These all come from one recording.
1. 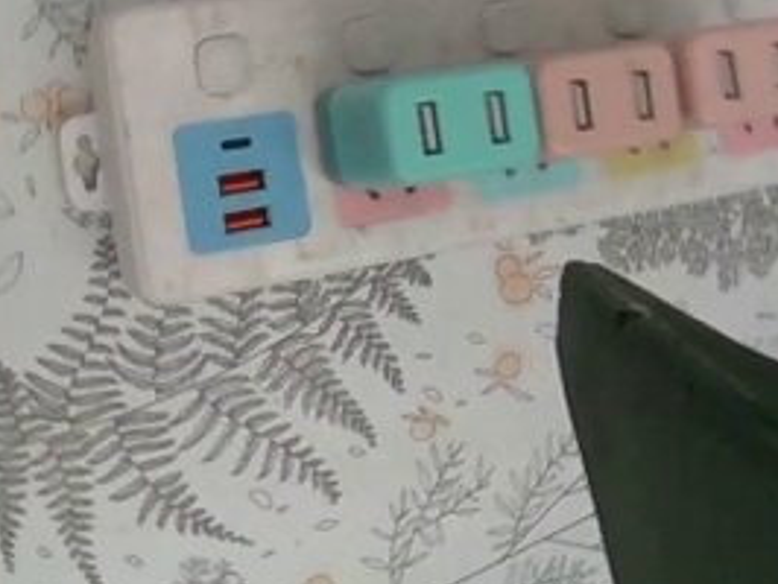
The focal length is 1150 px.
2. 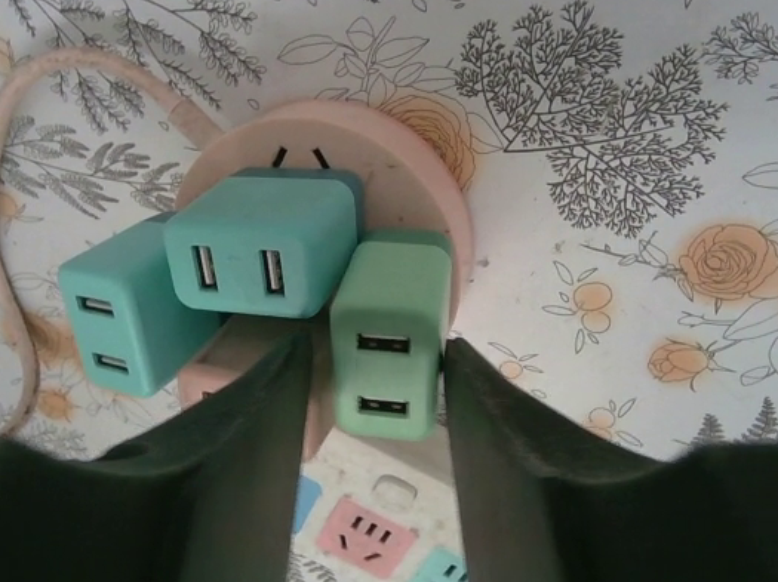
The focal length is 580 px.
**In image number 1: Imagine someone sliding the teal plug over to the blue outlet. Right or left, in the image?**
Left.

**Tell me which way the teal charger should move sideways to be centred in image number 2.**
Right.

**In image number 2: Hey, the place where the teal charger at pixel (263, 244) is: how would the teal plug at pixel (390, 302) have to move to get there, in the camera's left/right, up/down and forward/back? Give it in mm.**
Left 30 millimetres / up 13 millimetres / forward 3 millimetres.

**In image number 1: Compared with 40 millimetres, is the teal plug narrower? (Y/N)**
Y.

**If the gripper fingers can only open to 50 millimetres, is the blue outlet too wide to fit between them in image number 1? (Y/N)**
N.

